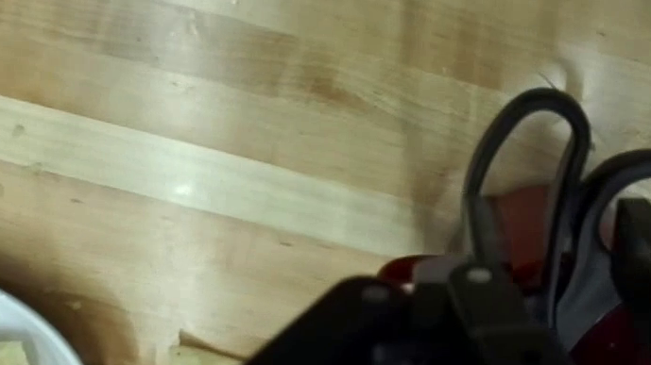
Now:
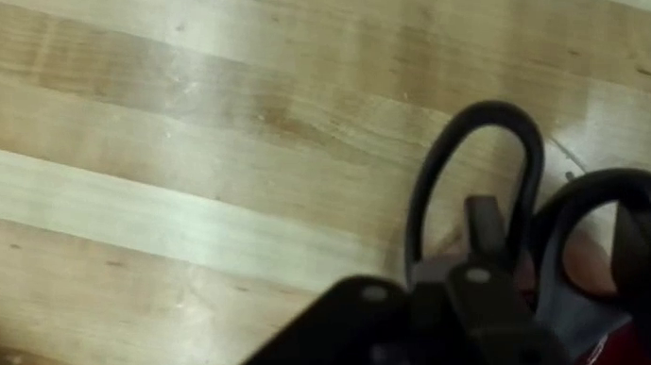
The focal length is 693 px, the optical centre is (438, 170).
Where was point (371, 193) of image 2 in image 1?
[409, 159]
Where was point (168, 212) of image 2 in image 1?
[220, 173]
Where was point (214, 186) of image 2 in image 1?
[263, 149]
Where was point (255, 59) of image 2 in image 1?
[305, 33]
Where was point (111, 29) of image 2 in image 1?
[170, 1]
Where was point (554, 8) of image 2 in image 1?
out of view
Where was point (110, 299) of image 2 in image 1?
[163, 251]
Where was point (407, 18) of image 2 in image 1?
out of view
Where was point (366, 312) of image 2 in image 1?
on the gripper
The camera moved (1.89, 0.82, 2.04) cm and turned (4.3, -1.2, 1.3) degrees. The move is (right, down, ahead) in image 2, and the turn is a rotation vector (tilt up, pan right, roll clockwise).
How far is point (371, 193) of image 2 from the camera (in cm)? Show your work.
Same point in image 1: (409, 159)
Lens distortion: small
With the camera's turn undone = (409, 159) rotated by (-4.3, 1.2, -1.3) degrees = (424, 212)
Shift in x = 424 - 371 = 53 px
Pixels from centre = 424 - 438 = -14 px
Depth = (focal length * move right - pixels from centre * move ahead) / shift = (693 * 1.89 - (-14) * 2.04) / 53 = (1309.77 - (-28.56)) / 53 = 1338.33 / 53 = 25.3 cm
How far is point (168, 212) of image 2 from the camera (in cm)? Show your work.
Same point in image 1: (220, 173)
Lens distortion: small
With the camera's turn undone = (220, 173) rotated by (-4.3, 1.2, -1.3) degrees = (236, 230)
Shift in x = 236 - 168 = 68 px
Pixels from centre = 236 - 438 = -202 px
Depth = (focal length * move right - pixels from centre * move ahead) / shift = (693 * 1.89 - (-202) * 2.04) / 68 = (1309.77 - (-412.08)) / 68 = 1721.85 / 68 = 25.3 cm
